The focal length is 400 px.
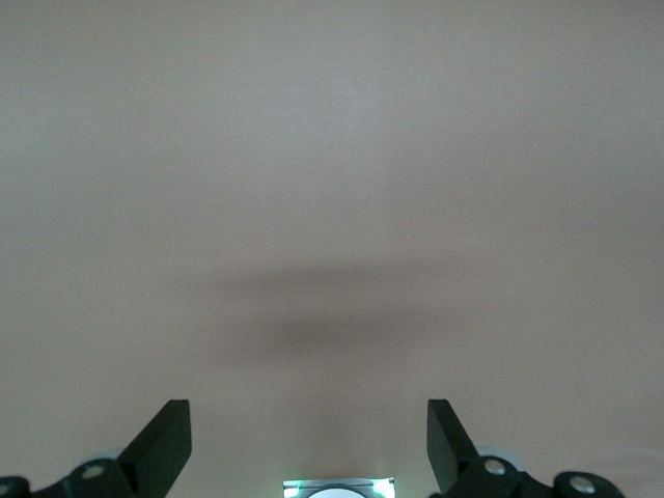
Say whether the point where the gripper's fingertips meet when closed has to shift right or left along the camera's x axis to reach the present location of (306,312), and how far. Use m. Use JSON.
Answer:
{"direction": "left", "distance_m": 0.035}

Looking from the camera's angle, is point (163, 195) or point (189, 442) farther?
point (163, 195)

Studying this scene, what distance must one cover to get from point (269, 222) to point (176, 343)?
0.25 meters

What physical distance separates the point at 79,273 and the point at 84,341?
114 millimetres

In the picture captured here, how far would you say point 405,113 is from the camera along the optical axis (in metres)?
0.57

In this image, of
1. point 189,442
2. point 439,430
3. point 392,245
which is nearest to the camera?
point 439,430

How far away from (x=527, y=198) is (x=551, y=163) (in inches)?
2.36

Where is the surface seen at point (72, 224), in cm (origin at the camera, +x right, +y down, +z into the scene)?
(-39.8, -4.4, 60.4)

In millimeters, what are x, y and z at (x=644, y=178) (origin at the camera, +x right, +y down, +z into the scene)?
(459, -111, 590)

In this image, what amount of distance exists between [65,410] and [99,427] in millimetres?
61

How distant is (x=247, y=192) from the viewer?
1.951 ft

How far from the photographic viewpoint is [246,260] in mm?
616

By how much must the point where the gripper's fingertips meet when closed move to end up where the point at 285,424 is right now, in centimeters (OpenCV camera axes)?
(-7.2, 22.5, 50.8)

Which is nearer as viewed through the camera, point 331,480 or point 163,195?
point 163,195

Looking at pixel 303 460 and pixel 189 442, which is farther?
pixel 303 460

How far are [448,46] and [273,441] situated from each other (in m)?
0.67

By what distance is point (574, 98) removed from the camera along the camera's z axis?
56.8 centimetres

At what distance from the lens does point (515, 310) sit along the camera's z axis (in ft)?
2.07

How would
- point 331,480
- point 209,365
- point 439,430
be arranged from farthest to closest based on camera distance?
point 331,480
point 209,365
point 439,430

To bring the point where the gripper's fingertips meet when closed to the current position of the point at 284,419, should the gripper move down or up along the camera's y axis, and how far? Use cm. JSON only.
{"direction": "down", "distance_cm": 21.6}

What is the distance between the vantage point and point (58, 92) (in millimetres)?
566

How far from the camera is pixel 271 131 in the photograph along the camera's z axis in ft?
1.89

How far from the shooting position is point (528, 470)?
0.69 metres

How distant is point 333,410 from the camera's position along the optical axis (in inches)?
26.24

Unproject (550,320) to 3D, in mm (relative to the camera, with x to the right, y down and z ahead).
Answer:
(342, 106, 634)

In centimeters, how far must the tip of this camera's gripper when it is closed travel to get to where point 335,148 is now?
47.0

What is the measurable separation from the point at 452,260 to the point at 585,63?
0.33 metres
